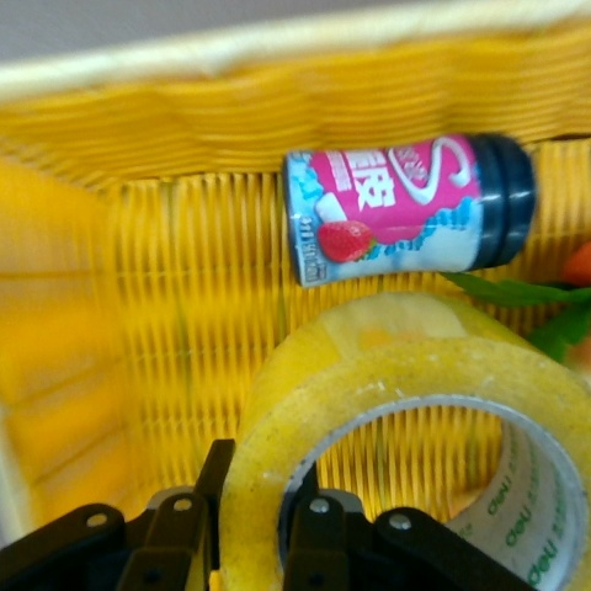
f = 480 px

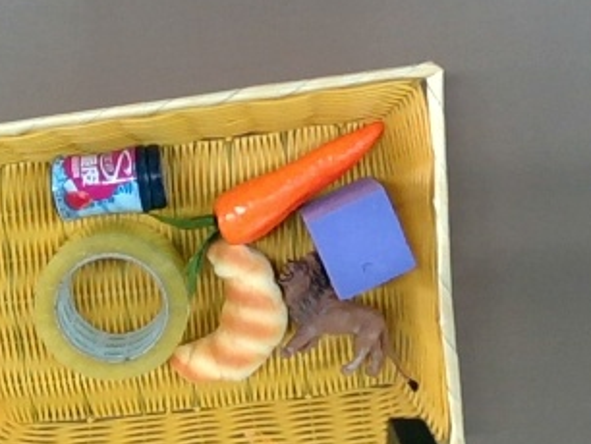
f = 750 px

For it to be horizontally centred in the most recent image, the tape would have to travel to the right.
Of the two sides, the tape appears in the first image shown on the right.
